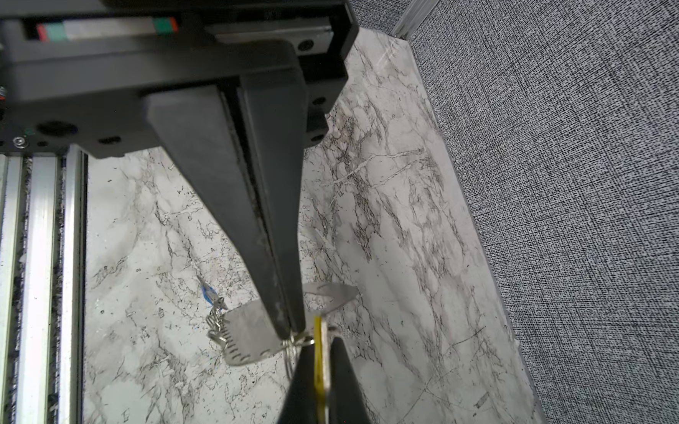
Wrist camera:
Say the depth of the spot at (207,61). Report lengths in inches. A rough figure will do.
3 in
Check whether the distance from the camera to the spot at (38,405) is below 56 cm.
yes
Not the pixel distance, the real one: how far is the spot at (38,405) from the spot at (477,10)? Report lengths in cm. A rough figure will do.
95 cm
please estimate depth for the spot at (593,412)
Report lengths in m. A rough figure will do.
0.51 m
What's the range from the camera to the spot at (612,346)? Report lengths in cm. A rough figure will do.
49 cm
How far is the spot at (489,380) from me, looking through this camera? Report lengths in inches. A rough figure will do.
20 in
